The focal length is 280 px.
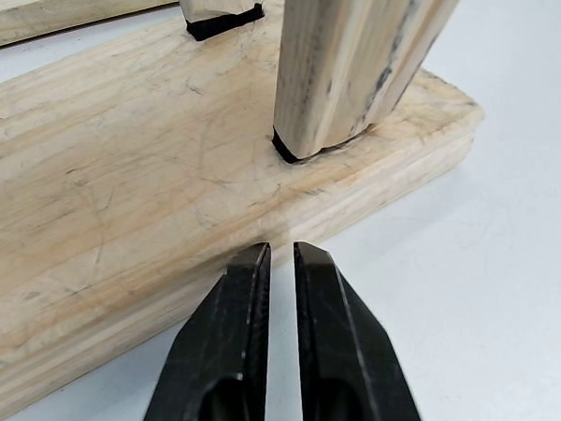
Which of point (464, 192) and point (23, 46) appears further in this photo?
point (23, 46)

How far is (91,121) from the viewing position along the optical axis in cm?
13.0

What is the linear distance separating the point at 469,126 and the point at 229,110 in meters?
0.10

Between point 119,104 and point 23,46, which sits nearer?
point 119,104

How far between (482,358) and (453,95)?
0.10 meters

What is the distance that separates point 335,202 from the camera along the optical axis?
10.0 cm

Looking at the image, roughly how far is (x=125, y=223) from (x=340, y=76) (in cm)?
7.9

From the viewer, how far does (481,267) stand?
106mm

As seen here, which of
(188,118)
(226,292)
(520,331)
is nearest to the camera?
(226,292)

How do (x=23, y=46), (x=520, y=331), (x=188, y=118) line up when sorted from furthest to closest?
(x=23, y=46)
(x=188, y=118)
(x=520, y=331)

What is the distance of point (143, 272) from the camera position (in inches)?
3.30

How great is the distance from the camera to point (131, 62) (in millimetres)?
155

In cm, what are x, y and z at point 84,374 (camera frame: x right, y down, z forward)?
(-6.7, 5.6, 9.3)

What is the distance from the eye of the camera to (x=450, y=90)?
4.84 inches

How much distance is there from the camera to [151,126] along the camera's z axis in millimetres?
123

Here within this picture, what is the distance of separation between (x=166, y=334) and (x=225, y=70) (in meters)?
0.12

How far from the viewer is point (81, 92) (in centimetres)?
14.4

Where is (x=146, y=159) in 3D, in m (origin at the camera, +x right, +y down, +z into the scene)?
(-0.051, -0.019, 0.112)

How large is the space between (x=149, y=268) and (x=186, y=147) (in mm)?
51

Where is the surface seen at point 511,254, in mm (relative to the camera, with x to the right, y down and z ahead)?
(89, 17, 107)

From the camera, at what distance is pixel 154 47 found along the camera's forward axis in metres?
0.16

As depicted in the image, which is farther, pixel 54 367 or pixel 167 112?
pixel 167 112

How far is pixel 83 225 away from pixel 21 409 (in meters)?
0.07
